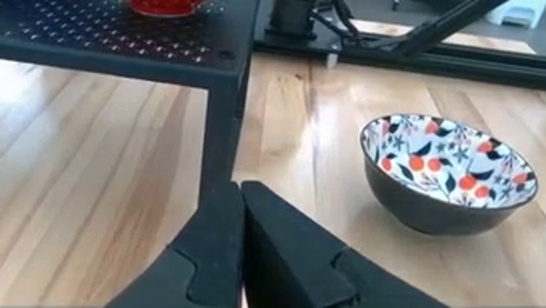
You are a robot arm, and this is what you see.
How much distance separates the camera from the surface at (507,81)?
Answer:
~68.9 cm.
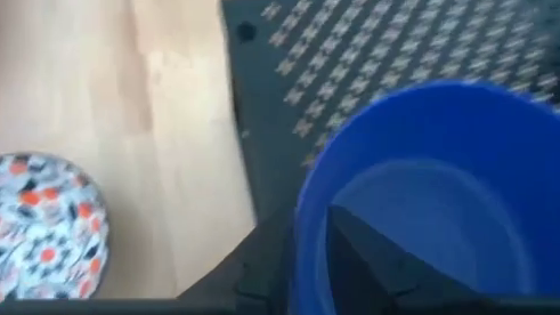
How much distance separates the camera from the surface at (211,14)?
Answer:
~34.1 cm.
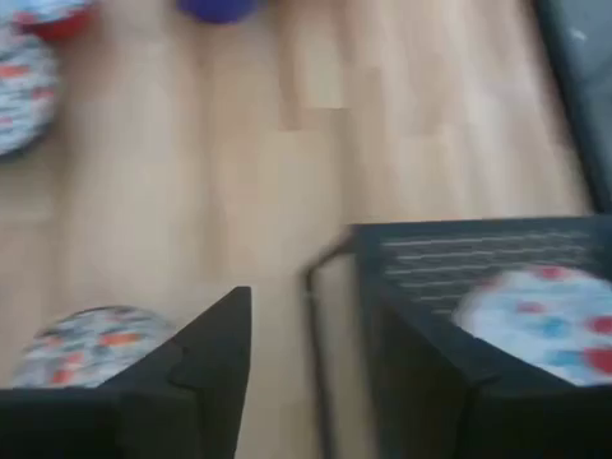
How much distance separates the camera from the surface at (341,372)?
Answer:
~34.9 cm.
